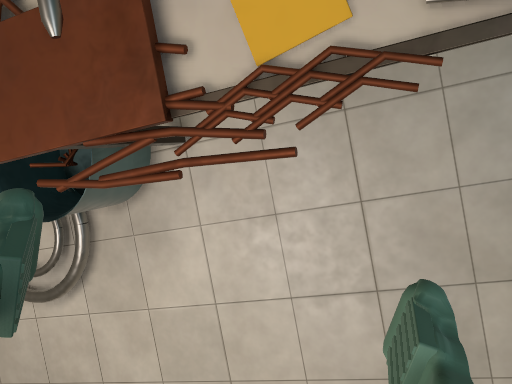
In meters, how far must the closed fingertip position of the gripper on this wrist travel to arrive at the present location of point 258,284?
1.614

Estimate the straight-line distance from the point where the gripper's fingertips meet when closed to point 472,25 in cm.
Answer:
69.0

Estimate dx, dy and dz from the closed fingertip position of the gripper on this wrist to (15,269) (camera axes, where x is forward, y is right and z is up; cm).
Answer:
(-4.6, -5.1, 0.9)

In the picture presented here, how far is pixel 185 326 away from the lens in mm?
1890

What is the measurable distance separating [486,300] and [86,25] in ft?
4.369

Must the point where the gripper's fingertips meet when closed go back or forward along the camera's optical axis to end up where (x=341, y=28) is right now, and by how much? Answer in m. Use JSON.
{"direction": "forward", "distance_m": 0.622}

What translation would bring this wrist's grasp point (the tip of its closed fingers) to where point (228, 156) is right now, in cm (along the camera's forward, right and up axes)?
(69.5, -3.7, 9.2)

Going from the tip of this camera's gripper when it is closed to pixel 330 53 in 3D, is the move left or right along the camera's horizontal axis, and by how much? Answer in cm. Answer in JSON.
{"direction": "right", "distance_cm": 13.1}

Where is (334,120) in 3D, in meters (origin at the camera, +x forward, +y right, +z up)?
(1.597, 0.256, 0.233)

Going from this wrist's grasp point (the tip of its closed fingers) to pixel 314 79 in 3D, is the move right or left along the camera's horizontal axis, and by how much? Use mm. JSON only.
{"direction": "right", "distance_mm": 108}

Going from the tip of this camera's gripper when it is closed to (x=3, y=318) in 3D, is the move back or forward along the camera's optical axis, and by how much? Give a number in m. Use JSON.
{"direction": "back", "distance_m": 0.042}

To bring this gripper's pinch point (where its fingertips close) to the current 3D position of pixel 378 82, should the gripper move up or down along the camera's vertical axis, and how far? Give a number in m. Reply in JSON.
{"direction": "up", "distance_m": 0.200}

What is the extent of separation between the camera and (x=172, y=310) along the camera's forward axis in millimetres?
1904

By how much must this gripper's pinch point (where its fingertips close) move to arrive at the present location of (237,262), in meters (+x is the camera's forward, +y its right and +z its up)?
(1.606, -0.056, -0.226)

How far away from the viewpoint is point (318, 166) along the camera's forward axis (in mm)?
1632

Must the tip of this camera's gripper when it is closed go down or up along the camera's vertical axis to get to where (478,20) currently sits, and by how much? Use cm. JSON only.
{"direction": "up", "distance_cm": 28.3}

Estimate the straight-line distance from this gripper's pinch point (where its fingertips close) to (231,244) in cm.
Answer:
161.6

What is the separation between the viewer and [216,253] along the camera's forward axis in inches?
71.13

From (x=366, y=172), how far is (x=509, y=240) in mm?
462

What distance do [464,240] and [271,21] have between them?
3.278 ft
